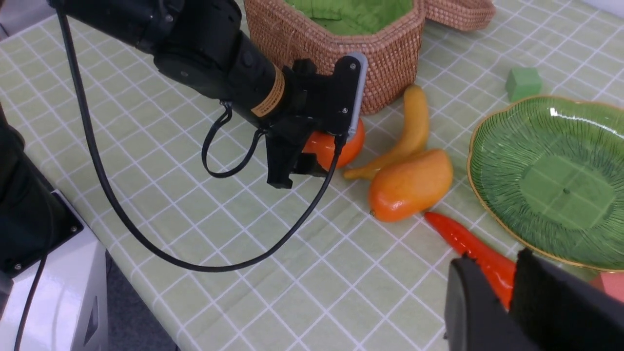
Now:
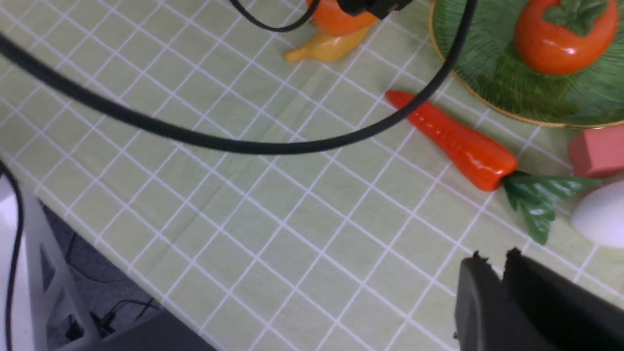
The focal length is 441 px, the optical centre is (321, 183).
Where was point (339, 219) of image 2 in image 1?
[378, 317]
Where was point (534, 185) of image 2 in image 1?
hidden
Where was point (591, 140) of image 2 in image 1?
[607, 282]
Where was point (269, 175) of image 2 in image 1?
[319, 266]
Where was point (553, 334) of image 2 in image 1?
on the gripper
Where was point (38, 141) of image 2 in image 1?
[124, 206]
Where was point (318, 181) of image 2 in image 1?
[361, 279]
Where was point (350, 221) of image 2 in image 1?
[388, 320]
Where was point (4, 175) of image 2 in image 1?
[85, 229]
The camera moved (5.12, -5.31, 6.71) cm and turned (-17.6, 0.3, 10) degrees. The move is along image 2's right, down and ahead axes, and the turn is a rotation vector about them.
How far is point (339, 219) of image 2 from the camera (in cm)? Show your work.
Match in image 1: (378, 317)
Lens distortion: small
With the camera's turn undone = (378, 317) rotated by (17.6, -0.3, -10) degrees = (383, 167)
Shift in y = 167 - 219 = -52 px
Pixels from centre = 167 - 183 = -16 px
Depth = (focal length * move down - pixels from centre * move ahead) / shift = (441 * (-5.31) - (-16) * 6.71) / (-52) = (-2341.71 - (-107.36)) / (-52) = -2234.35 / (-52) = 43.0 cm
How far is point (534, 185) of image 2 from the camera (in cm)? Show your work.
Match in image 1: hidden, so can't triangulate
Depth: about 37.5 cm
